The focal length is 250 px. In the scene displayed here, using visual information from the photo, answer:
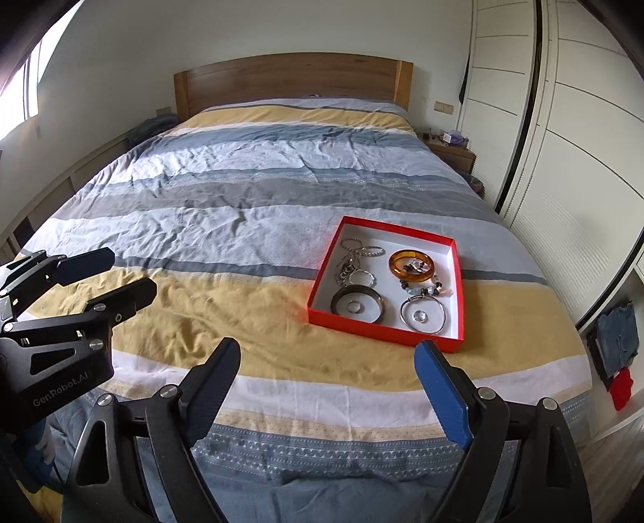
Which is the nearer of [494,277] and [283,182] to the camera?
[494,277]

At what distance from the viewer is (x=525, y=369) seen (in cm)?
25.4

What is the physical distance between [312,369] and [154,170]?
3.131 feet

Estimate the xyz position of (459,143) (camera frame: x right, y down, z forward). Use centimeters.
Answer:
(100.8, -100.0, 151.1)

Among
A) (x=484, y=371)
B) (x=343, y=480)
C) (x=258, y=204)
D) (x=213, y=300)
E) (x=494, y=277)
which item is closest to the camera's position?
(x=343, y=480)

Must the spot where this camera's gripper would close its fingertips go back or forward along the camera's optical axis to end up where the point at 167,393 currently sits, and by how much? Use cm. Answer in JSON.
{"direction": "back", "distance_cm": 6.3}

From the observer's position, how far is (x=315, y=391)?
249 mm

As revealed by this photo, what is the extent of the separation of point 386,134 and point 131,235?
1194 mm

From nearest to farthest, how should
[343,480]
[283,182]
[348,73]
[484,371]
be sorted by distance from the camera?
[343,480], [484,371], [283,182], [348,73]

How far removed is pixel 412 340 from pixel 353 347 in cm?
7.3

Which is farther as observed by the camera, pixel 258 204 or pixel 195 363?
pixel 258 204

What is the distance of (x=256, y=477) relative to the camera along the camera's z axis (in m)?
0.18

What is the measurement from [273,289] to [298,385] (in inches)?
5.88

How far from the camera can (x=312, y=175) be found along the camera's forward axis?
64.7 centimetres

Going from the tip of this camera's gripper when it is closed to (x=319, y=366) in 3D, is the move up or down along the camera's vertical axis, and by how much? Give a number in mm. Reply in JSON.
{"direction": "down", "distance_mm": 71}

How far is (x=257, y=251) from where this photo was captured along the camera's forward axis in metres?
0.41

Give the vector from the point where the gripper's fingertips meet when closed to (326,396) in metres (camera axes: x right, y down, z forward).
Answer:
(-0.003, 0.095, 0.116)

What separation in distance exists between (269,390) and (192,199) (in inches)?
20.20

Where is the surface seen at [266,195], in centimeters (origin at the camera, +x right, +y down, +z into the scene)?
(-14.6, -18.6, 55.5)

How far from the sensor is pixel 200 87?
1.34 metres

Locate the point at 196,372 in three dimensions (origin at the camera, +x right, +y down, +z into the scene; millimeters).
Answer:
(-51, 38, 81)

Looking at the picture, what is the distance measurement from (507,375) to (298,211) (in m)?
0.47

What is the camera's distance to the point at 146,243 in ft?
1.37

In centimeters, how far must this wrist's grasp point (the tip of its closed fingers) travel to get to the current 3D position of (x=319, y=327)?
18.9

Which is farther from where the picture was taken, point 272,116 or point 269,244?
point 272,116

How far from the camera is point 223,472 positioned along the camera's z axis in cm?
17.6

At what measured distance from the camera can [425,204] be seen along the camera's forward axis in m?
0.56
